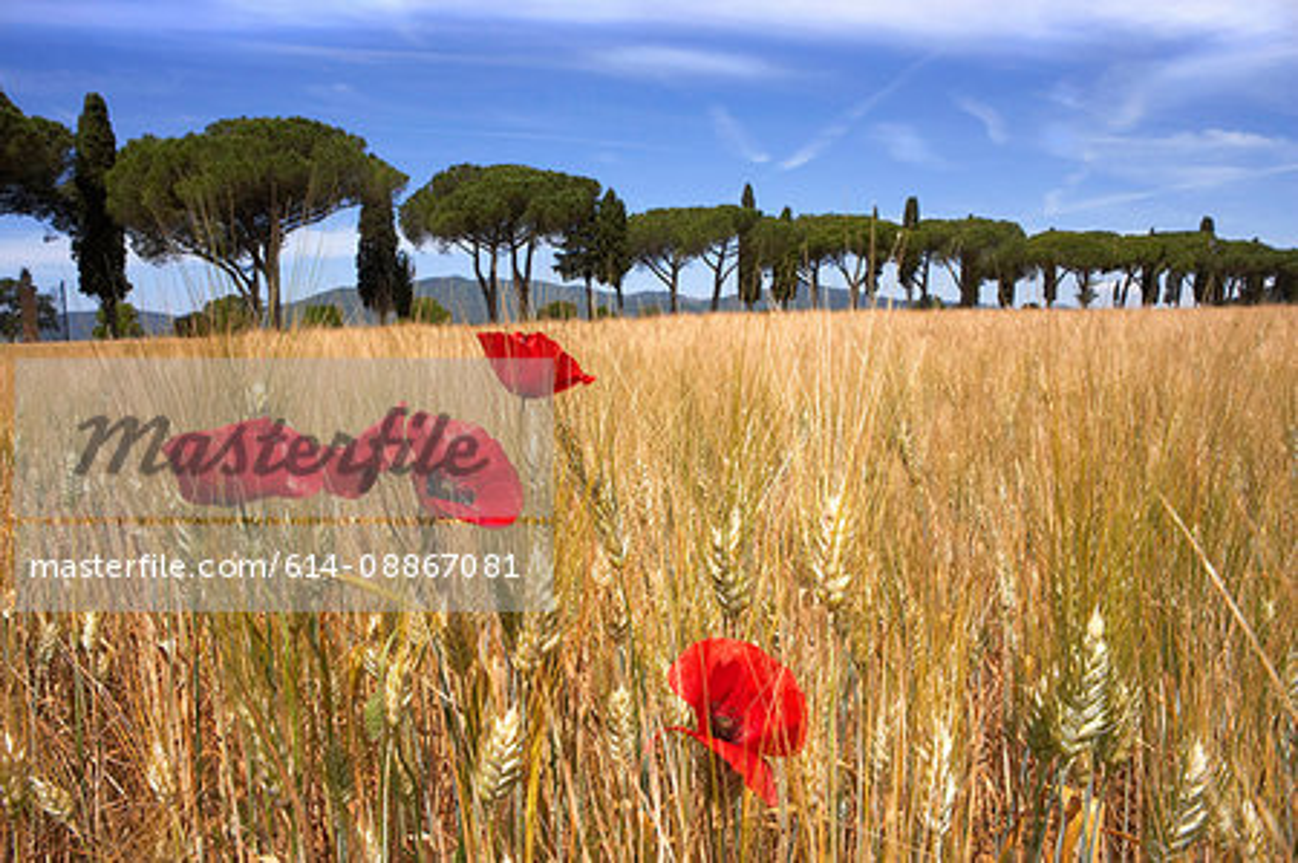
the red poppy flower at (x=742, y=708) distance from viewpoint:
41.1 centimeters
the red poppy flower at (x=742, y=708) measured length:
8.0 centimeters
